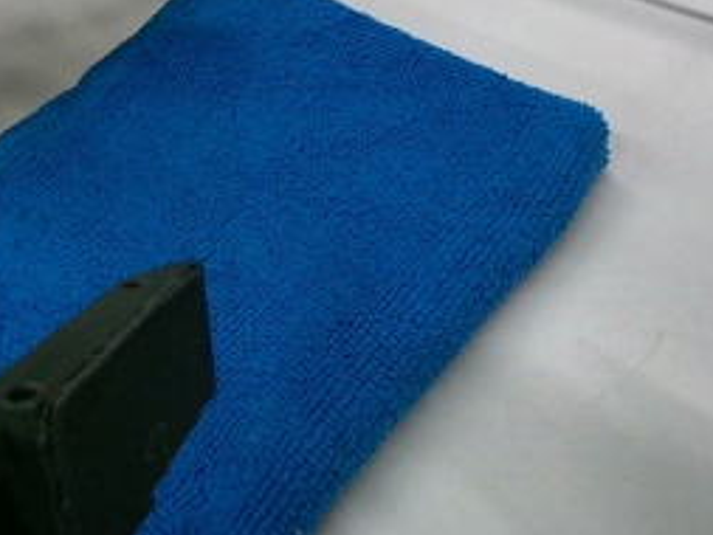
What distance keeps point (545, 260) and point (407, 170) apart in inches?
1.64

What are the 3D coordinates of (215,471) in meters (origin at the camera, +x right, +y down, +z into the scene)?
(-0.028, 0.041, 0.128)

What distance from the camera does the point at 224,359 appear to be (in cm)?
13.6

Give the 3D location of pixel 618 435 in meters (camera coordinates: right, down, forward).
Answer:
(0.053, 0.034, 0.120)

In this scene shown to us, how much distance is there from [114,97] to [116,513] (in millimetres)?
158

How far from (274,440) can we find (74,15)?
21.7 cm

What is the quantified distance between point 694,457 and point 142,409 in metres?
0.10

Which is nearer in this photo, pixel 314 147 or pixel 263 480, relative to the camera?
pixel 263 480

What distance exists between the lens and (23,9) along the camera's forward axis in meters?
0.28

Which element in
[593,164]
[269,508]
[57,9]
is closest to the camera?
[269,508]

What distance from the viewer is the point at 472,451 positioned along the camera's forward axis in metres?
0.13

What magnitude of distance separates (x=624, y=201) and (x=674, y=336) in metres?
0.04

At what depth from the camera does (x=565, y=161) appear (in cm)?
14.4

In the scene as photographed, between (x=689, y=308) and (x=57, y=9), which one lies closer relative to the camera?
(x=689, y=308)

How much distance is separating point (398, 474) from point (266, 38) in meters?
0.14

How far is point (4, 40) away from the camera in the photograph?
0.864ft

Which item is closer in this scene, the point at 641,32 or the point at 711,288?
the point at 711,288

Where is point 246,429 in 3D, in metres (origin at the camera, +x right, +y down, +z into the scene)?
(-0.022, 0.033, 0.131)

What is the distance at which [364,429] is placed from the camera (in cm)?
12.8

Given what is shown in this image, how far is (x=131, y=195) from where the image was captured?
17.9 cm

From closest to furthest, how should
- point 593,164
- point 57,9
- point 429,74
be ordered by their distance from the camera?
point 593,164 < point 429,74 < point 57,9

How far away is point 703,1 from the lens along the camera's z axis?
0.18 meters

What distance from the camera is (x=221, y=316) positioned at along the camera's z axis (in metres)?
0.15
